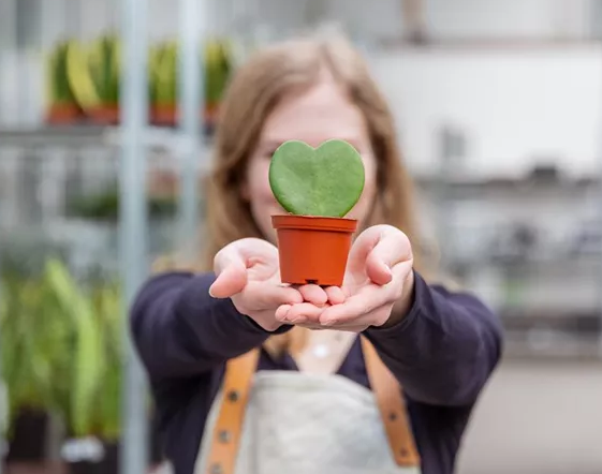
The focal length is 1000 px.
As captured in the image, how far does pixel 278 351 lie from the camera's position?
129cm

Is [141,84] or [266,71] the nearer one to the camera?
[266,71]

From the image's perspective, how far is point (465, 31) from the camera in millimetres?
8989

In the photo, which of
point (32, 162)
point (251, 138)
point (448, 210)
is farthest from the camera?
point (448, 210)

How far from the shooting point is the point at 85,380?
2424 millimetres

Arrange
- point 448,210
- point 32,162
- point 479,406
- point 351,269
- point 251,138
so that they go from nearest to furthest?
point 351,269 < point 251,138 < point 32,162 < point 479,406 < point 448,210

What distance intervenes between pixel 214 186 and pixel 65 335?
1.24 metres

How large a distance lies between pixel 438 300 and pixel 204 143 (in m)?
2.29

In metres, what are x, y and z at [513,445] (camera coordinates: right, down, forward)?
(1.11, 1.09, 5.19)

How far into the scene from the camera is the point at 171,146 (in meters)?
2.78

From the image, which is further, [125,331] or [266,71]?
[125,331]

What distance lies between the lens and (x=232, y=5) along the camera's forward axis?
612cm

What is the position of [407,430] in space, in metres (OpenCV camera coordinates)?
(0.13, 0.23, 1.21)

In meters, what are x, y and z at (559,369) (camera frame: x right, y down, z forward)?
(2.01, 1.03, 7.77)

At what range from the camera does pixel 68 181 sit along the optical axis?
189 inches

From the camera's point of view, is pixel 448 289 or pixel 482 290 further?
pixel 482 290

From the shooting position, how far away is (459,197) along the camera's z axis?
8.83m

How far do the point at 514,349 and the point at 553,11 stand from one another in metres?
3.08

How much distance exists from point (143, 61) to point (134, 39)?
6 centimetres

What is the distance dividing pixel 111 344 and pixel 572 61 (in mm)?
7229

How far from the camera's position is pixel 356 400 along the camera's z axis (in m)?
1.23

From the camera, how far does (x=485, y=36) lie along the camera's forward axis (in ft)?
29.4

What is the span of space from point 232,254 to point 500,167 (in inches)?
325
